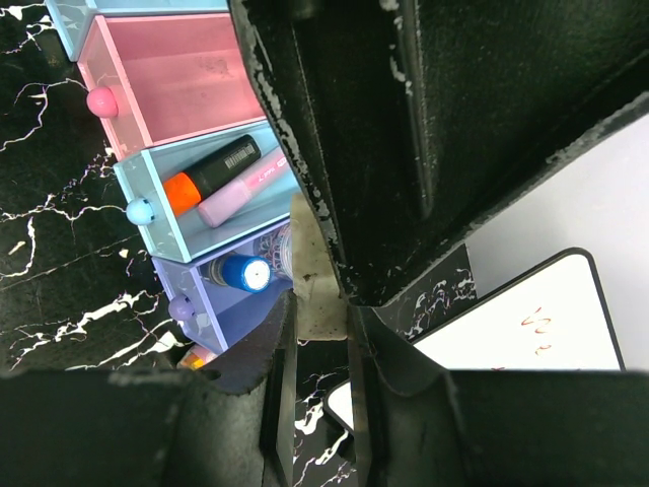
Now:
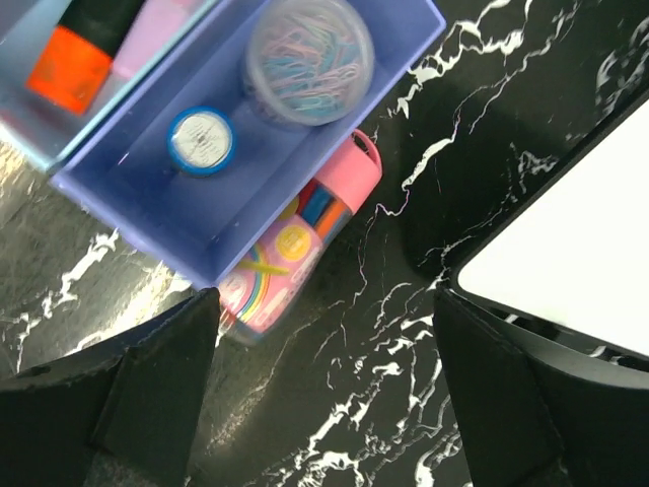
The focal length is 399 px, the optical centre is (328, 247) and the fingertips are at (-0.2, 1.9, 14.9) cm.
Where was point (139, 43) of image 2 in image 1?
[224, 203]
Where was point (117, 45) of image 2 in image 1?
[208, 195]
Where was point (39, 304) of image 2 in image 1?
[55, 329]
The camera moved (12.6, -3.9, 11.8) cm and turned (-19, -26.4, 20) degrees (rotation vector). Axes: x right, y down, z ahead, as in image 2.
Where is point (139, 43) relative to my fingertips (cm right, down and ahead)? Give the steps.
Same point in image 1: (224, 203)
Lens distortion: small
Corrected for the turn = (224, 203) rotated by (19, 26.4, -20) degrees = (374, 71)
Disparity in x = 374 - 139 = 235 px
Pixels from centre = 374 - 328 = 46 px
Depth = (focal length * move right - pixels from centre * move ahead) / disparity = (399 * 12.6 - 46 * 11.8) / 235 = (5027.4 - 542.8) / 235 = 4484.6 / 235 = 19.1 cm
Right of the camera: about -9.2 cm
Down from the camera: about -9.9 cm
Offset = (right, down, depth) - fingertips = (-9.2, -9.9, 19.1) - (-0.2, 1.9, 14.9) = (-9.0, -11.8, 4.2) cm
Between the fingers? no
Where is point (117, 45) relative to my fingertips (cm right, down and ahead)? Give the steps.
Same point in image 1: (208, 195)
Lens distortion: small
Corrected for the turn = (208, 195) rotated by (19, 26.4, -20) degrees = (356, 70)
Disparity in x = 356 - 117 = 239 px
Pixels from centre = 356 - 328 = 28 px
Depth = (focal length * move right - pixels from centre * move ahead) / disparity = (399 * 12.6 - 28 * 11.8) / 239 = (5027.4 - 330.4) / 239 = 4697 / 239 = 19.7 cm
Right of the camera: about -10.6 cm
Down from the camera: about -10.2 cm
Offset = (right, down, depth) - fingertips = (-10.6, -10.2, 19.7) - (-0.2, 1.9, 14.9) = (-10.4, -12.1, 4.8) cm
Between the fingers? no
